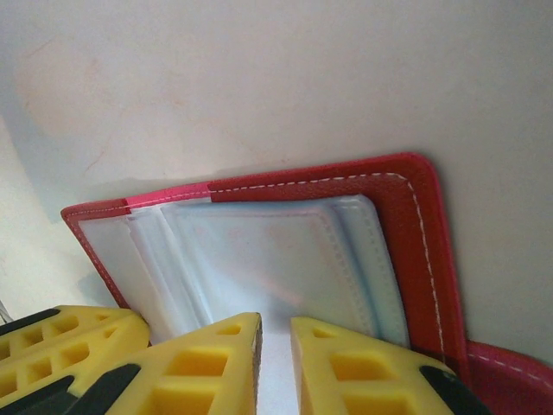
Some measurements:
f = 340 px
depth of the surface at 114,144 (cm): 12.0
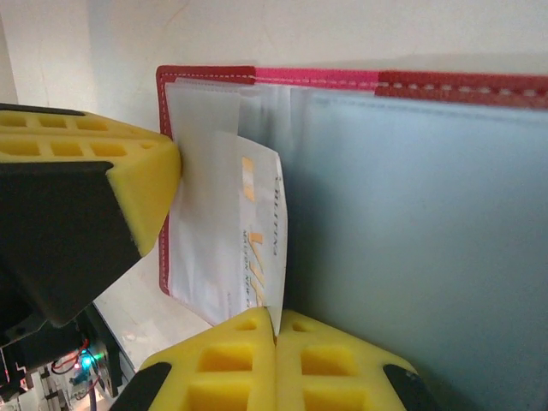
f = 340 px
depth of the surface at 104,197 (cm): 9.7
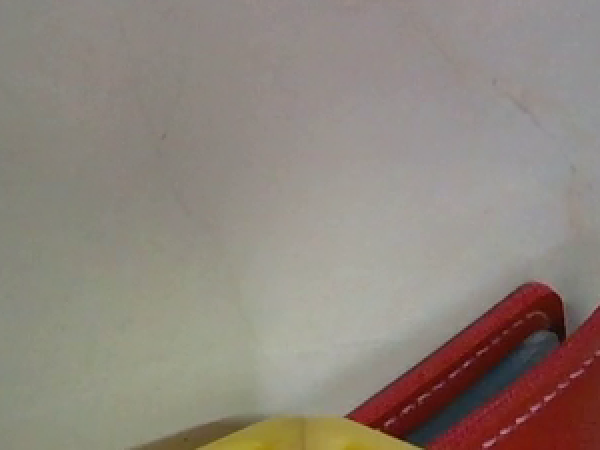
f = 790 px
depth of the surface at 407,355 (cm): 11.4
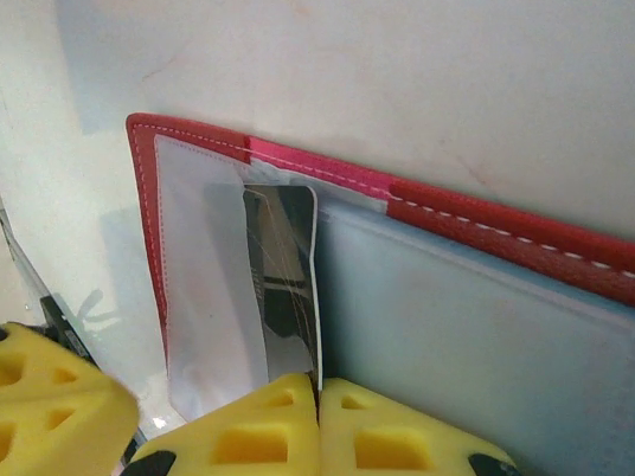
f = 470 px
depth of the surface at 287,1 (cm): 8.3
